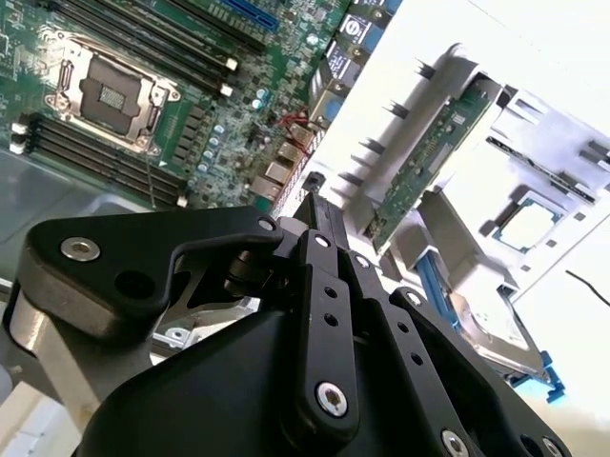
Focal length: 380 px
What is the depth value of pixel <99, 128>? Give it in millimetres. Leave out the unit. 331
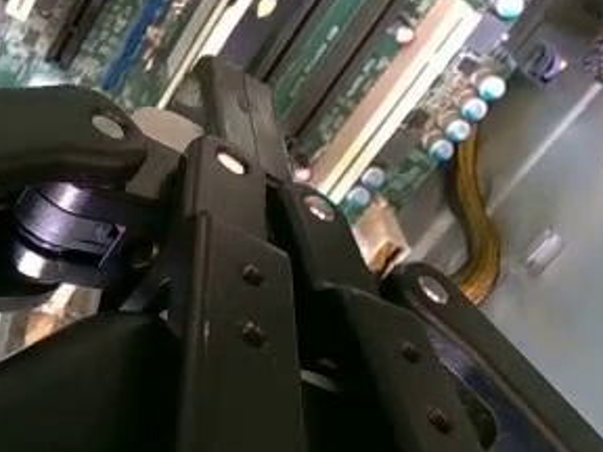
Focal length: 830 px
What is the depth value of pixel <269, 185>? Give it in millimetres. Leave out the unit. 125
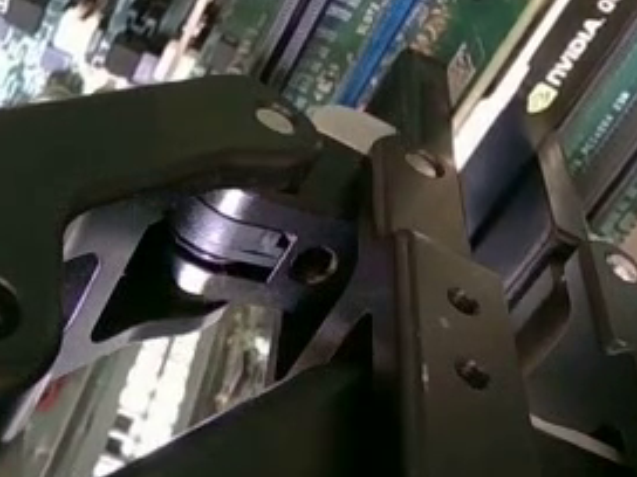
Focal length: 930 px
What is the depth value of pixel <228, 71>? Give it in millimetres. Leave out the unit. 208
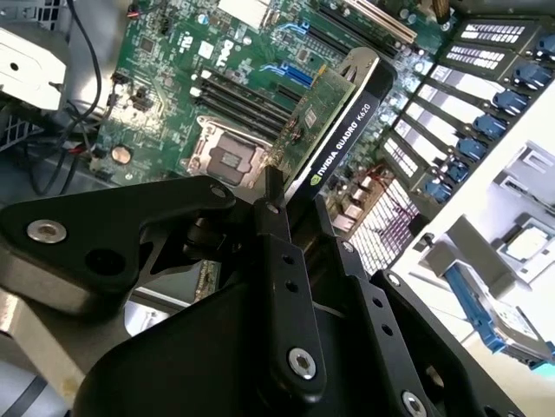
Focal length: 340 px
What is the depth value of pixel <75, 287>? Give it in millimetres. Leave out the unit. 61
